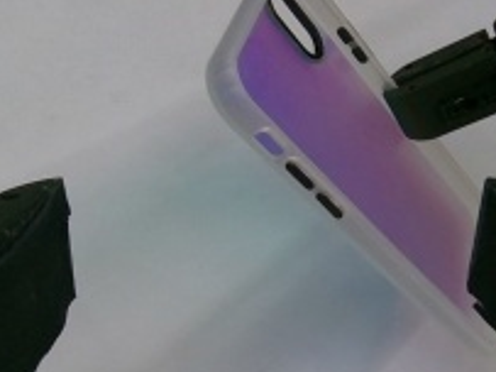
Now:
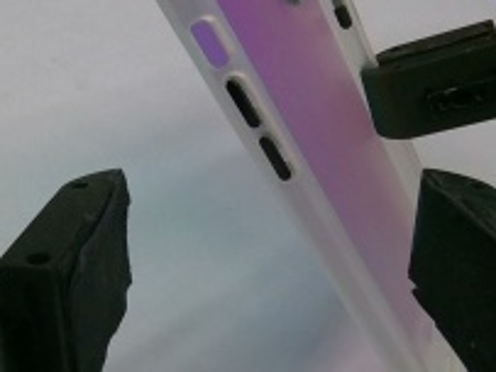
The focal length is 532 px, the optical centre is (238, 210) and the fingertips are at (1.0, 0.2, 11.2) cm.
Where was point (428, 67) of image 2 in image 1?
[437, 83]
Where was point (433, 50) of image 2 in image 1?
[439, 66]
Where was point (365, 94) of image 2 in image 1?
[390, 109]
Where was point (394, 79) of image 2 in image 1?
[411, 97]
